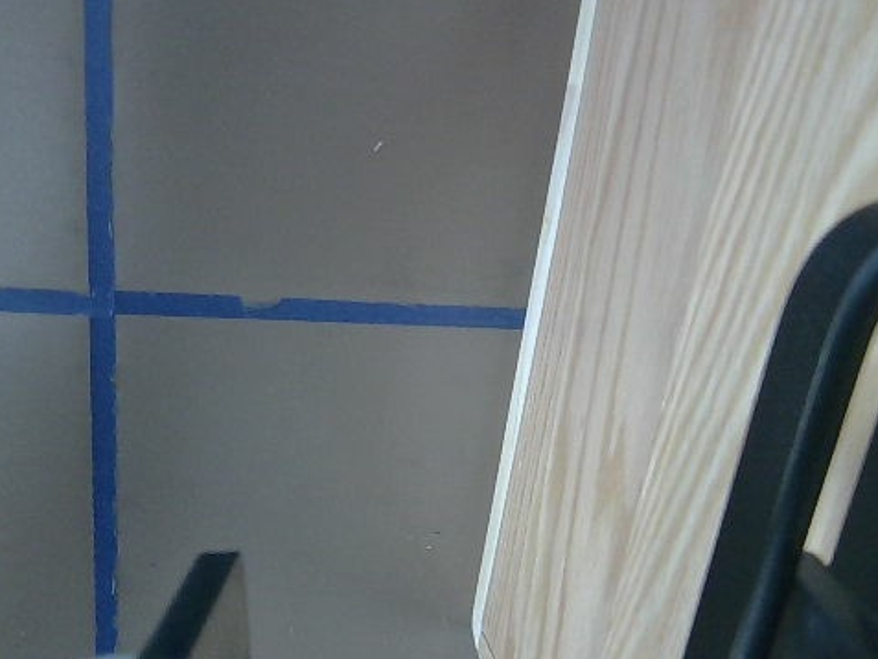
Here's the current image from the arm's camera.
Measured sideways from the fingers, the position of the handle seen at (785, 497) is 3.9 cm right.
